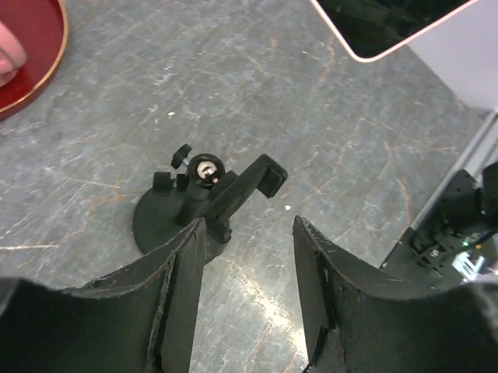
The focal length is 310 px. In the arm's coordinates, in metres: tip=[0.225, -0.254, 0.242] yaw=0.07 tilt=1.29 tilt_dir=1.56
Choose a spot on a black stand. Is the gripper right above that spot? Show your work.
Black stand: pixel (208, 192)
Where the gripper would land: (233, 242)
Offset right in the picture ≈ -0.014 m
Offset up in the picture ≈ 0.039 m
Picture right, in the arm's axes = (cos(yaw), sin(yaw)) = (cos(0.07), sin(0.07)) = (0.998, 0.070)
Picture up, in the arm's axes = (-sin(yaw), cos(yaw)) = (-0.070, 0.998)
Move = offset right × picture right + offset up × picture up = -0.014 × (0.998, 0.070) + 0.039 × (-0.070, 0.998) = (-0.017, 0.038) m
New position = tip + move = (0.225, -0.254) + (-0.017, 0.038) = (0.208, -0.216) m
Distance to move = √((-0.017)² + 0.038²) = 0.042 m
Lined up (within 0.02 m)? 0.042 ≥ 0.02, so no
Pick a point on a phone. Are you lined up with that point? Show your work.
Phone: pixel (372, 27)
Where the gripper would land: (233, 242)
Offset right in the picture ≈ 0.067 m
Offset up in the picture ≈ 0.118 m
Picture right, in the arm's axes = (cos(yaw), sin(yaw)) = (cos(0.07), sin(0.07)) = (0.998, 0.070)
Picture up, in the arm's axes = (-sin(yaw), cos(yaw)) = (-0.070, 0.998)
Move = offset right × picture right + offset up × picture up = 0.067 × (0.998, 0.070) + 0.118 × (-0.070, 0.998) = (0.059, 0.122) m
New position = tip + move = (0.225, -0.254) + (0.059, 0.122) = (0.284, -0.132) m
Distance to move = √(0.059² + 0.122²) = 0.136 m
Lined up (within 0.02 m)? 0.136 ≥ 0.02, so no
